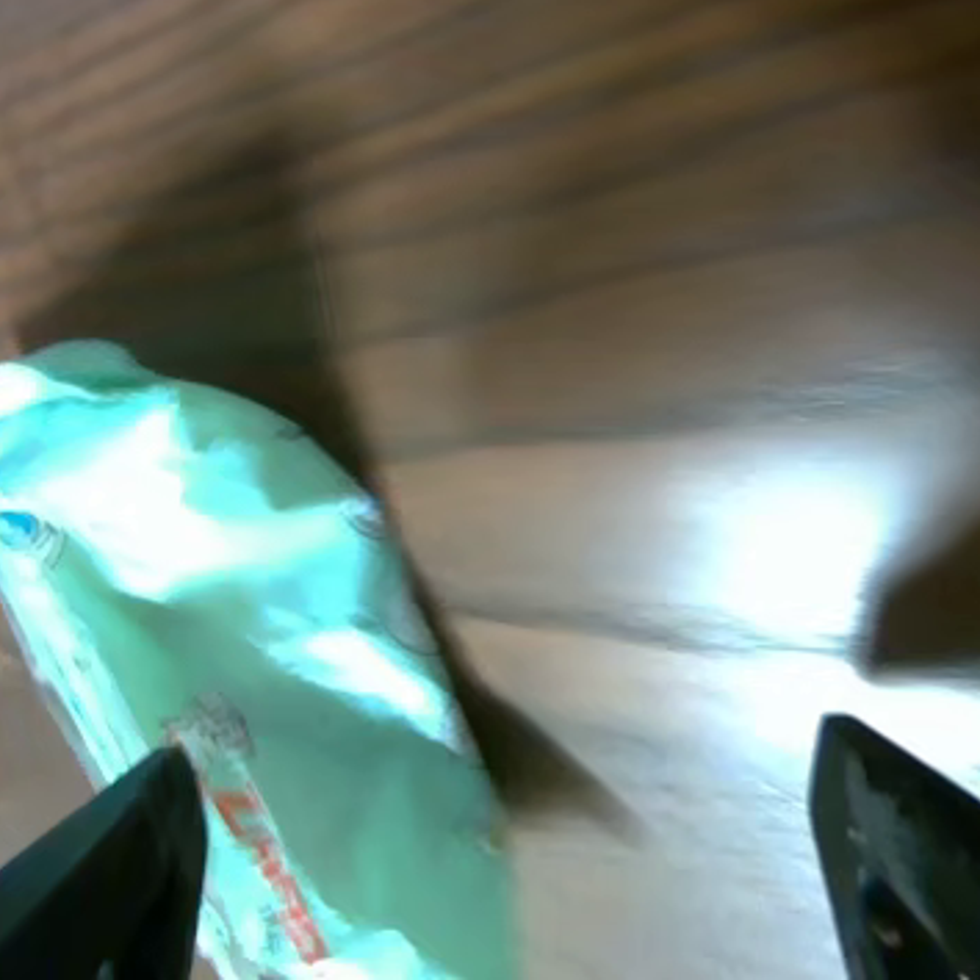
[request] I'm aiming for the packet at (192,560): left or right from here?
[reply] Going by the photo, left.
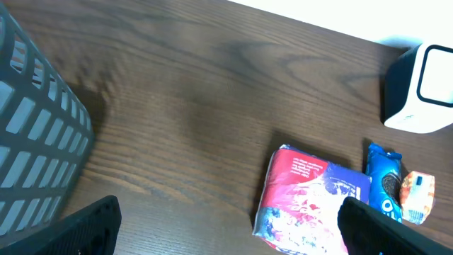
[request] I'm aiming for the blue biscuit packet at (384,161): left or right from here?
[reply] Going by the photo, right.
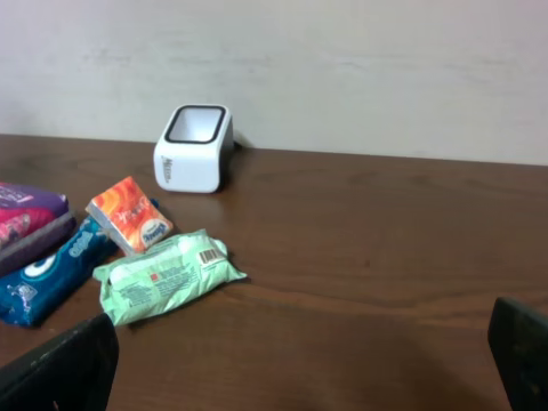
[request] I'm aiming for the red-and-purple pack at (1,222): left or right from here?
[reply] Going by the photo, left.
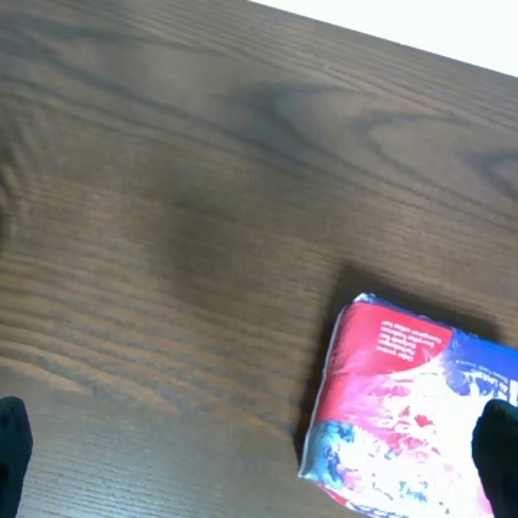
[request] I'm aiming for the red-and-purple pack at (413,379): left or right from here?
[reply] Going by the photo, right.
